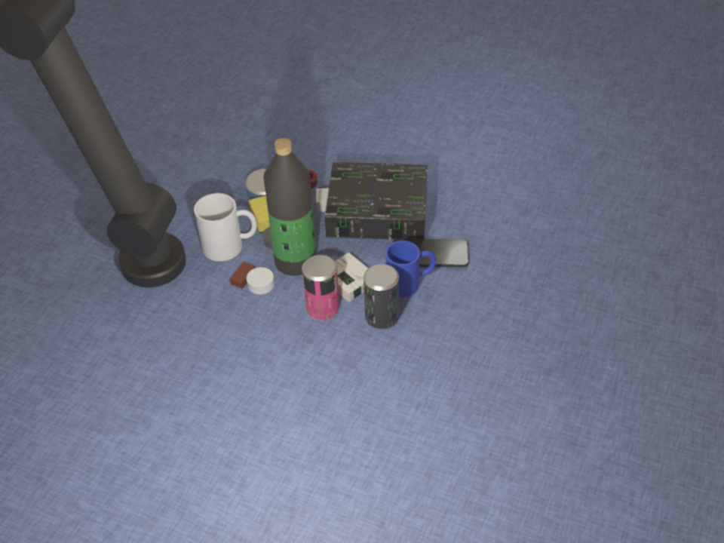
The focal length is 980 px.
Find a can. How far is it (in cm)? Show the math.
Location: (381, 296)
Edge pixels: (364, 296), (398, 296)
Span in the image = 398 − 364 = 34 px
Actual span ≈ 6.4 cm
Distance from the camera = focal length × actual span ÷ span in the image = 980 × 6.4 ÷ 34 = 184.5 cm
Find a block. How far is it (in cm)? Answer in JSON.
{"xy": [321, 199], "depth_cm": 210.7}
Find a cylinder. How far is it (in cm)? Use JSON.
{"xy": [260, 280], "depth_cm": 195.8}
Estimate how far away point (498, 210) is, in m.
2.112
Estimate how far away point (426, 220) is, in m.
2.095
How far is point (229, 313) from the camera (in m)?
1.930
